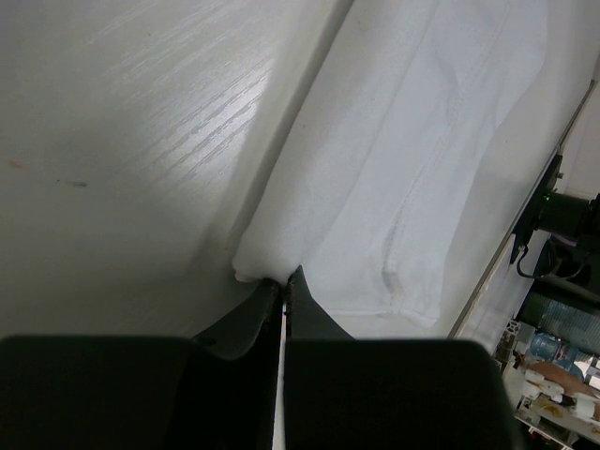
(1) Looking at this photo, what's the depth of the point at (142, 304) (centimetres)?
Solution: 10.8 cm
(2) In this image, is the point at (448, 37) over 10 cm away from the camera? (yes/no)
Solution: yes
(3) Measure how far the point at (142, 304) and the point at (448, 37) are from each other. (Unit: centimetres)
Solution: 19.0 cm
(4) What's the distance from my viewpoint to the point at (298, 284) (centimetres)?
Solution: 11.9 cm
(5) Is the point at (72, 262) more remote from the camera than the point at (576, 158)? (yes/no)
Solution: no
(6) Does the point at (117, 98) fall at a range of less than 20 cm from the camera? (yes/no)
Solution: yes
